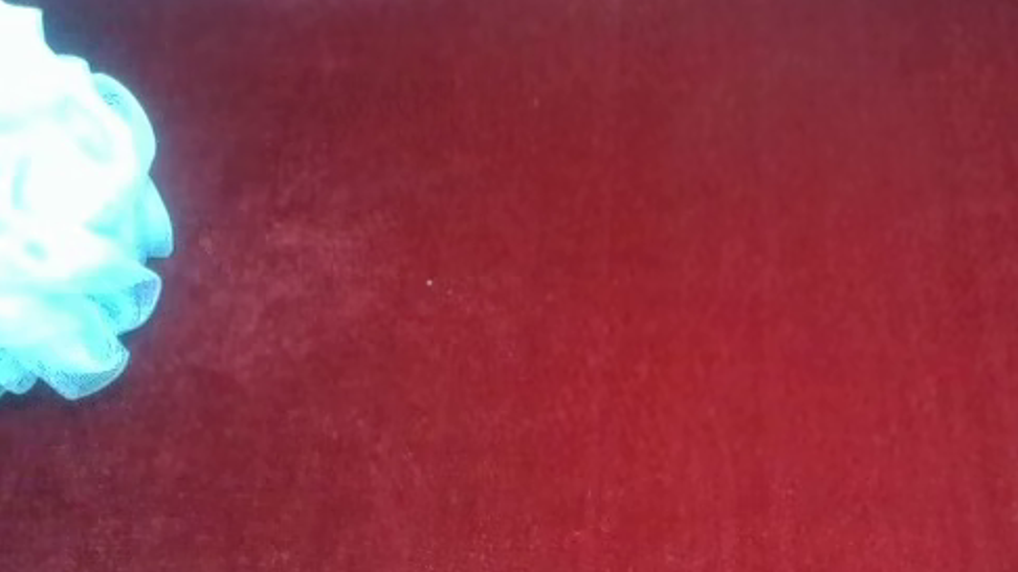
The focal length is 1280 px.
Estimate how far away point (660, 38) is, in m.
0.54
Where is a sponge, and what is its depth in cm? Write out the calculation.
Pixel: (63, 233)
Opposite edges: (85, 61), (85, 394)
Size in pixels = 394 - 61 = 333 px
True size ≈ 11.4 cm
Distance = focal length × true size / size in pixels = 1280 × 11.4 / 333 = 43.8 cm
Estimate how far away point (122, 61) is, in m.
0.55
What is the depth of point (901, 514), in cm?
41.0
